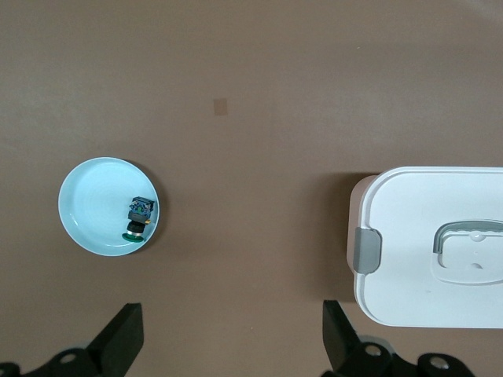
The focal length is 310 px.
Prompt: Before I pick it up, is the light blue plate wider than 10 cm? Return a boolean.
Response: True

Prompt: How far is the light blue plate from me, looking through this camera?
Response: Roughly 56.8 cm

